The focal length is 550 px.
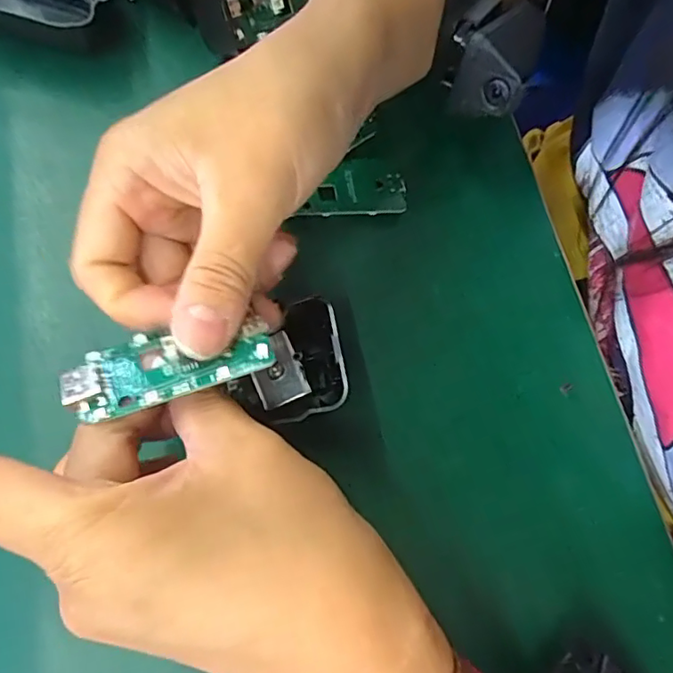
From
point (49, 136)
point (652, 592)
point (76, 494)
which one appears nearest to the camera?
point (76, 494)

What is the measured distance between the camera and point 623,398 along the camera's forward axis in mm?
258

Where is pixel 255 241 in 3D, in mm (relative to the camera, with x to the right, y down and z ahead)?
(-25, -28, 163)

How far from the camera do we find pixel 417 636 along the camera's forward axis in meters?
0.143

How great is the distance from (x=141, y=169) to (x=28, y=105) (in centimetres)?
14.2

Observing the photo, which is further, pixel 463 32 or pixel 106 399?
pixel 463 32

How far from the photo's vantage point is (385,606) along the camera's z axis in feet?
0.457

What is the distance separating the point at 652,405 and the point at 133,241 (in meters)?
0.215

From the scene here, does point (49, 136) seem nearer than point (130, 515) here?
No

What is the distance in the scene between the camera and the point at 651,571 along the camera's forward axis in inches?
8.81

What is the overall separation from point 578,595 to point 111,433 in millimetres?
187

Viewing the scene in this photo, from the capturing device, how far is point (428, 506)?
0.778 feet

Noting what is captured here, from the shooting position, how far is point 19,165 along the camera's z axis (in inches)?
9.60

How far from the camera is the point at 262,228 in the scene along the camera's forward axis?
6.39 inches

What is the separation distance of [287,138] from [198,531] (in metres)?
0.111

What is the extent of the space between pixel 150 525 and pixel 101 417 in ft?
0.143

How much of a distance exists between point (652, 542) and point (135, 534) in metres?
0.205

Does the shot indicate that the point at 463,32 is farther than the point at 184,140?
Yes

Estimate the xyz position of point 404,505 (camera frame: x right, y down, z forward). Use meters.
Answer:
(0.028, 0.073, 0.237)

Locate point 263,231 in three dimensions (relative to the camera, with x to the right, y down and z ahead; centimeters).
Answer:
(-2.3, -3.1, 16.3)

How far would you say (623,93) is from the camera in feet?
0.808

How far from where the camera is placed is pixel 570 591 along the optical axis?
21.9 centimetres

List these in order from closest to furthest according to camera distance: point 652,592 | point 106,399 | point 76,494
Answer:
point 76,494
point 106,399
point 652,592
